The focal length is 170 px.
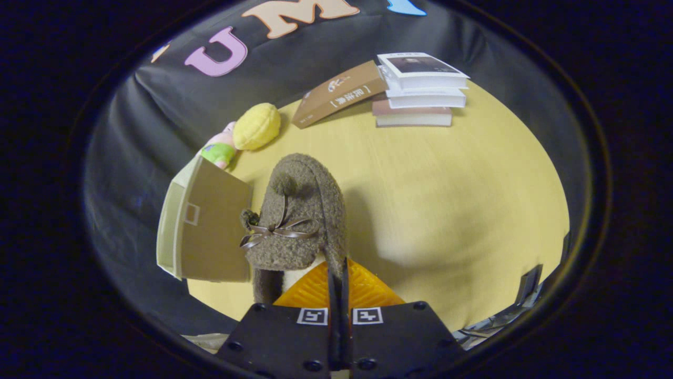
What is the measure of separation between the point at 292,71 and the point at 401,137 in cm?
57.5

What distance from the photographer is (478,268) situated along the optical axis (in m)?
0.186

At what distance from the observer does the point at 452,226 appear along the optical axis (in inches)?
8.97

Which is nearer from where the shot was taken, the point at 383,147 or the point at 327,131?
the point at 383,147

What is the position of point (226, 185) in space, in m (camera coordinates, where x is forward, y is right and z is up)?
(0.322, -0.253, 0.029)

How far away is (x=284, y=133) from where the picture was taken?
1.427 feet

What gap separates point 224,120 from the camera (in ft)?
2.111

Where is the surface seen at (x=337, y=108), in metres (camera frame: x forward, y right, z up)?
(0.343, -0.009, 0.227)

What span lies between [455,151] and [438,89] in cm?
15.4

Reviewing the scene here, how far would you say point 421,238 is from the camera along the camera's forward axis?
0.240 meters

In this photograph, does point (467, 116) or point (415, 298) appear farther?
point (467, 116)

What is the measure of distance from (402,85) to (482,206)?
0.988 ft

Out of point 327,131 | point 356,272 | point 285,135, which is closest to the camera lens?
point 356,272

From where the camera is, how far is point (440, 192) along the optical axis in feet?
0.827

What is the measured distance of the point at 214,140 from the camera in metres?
0.445

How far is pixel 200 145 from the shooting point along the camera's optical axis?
725mm

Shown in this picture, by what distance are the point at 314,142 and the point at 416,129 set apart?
229mm

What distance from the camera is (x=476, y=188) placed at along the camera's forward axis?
0.231 metres

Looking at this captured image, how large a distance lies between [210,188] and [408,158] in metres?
0.390

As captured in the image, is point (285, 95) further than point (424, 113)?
Yes

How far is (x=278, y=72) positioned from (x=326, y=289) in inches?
31.38

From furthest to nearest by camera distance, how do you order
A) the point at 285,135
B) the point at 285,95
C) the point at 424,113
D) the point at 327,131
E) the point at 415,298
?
the point at 285,95 → the point at 285,135 → the point at 327,131 → the point at 424,113 → the point at 415,298

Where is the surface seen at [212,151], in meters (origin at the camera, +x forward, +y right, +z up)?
(0.428, -0.419, 0.166)
